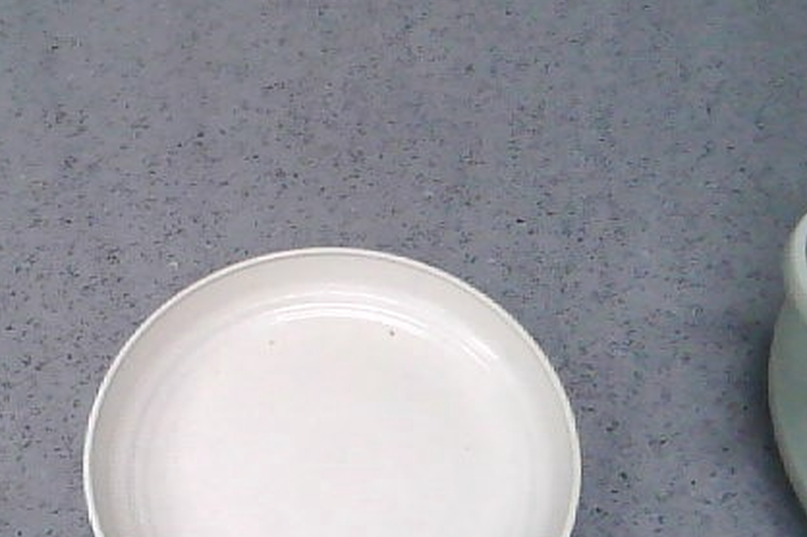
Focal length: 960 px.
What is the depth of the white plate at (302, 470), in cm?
37.5
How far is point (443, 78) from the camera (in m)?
0.54
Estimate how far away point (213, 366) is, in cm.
41.6
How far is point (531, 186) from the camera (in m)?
0.50
